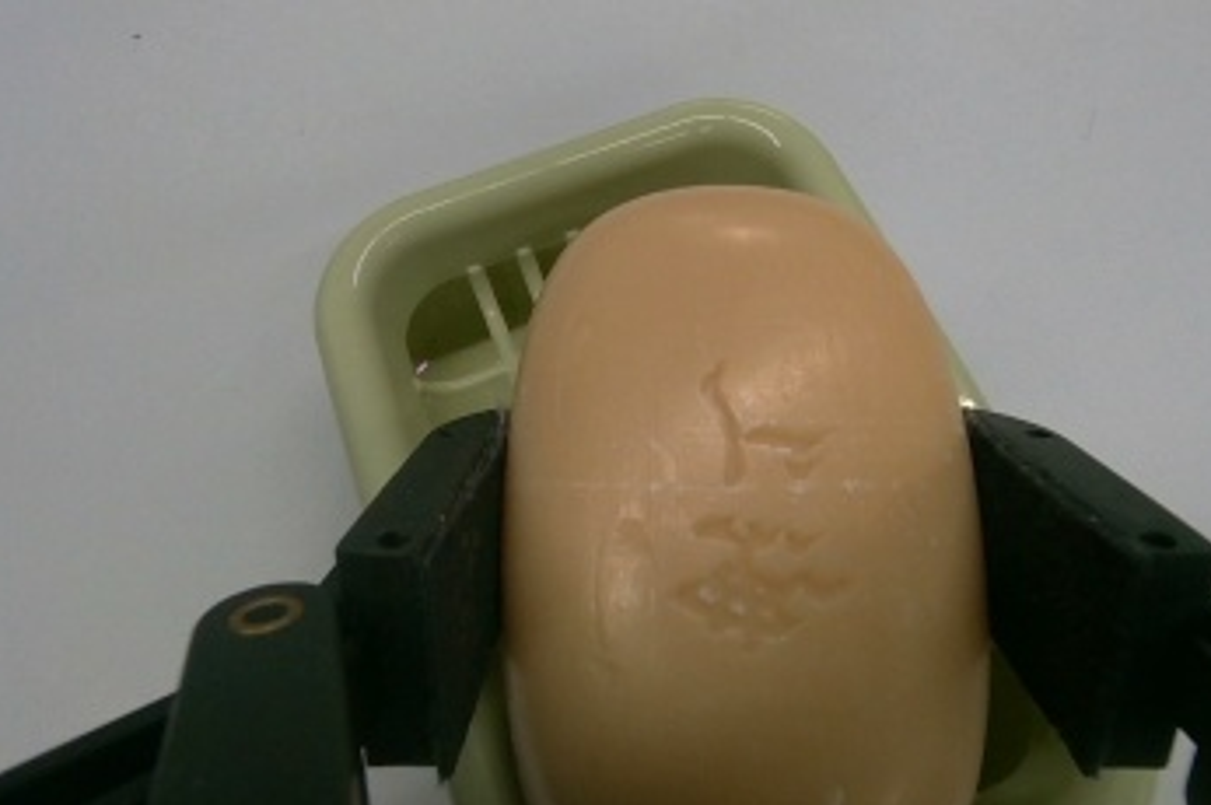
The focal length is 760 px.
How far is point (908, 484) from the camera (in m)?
0.077
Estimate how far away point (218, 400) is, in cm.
14.1
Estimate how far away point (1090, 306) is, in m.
0.147
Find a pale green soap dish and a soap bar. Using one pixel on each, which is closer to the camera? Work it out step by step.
Pale green soap dish: pixel (435, 274), depth ~ 12.3 cm
Soap bar: pixel (750, 635), depth ~ 7.1 cm
Comparison: 7.1 < 12.3
Closer: soap bar
